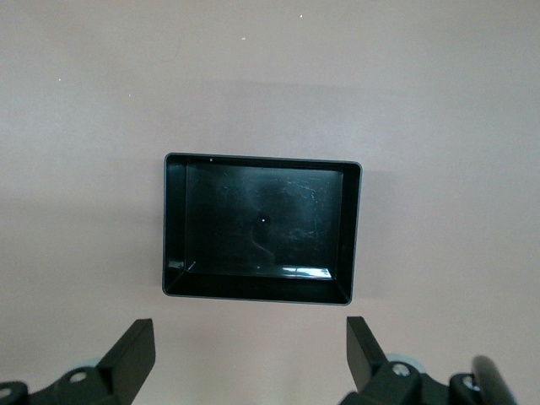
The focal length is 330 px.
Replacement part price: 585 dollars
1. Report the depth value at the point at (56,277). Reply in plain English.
About 66.5 cm.
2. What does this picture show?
An empty black rectangular tray sits on a plain beige surface, with dark gripper parts at the bottom edge.
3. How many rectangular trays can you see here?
one tray
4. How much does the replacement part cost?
585 dollars
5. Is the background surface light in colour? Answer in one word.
Yes
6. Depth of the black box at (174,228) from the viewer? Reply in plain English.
Roughly 58.6 cm.
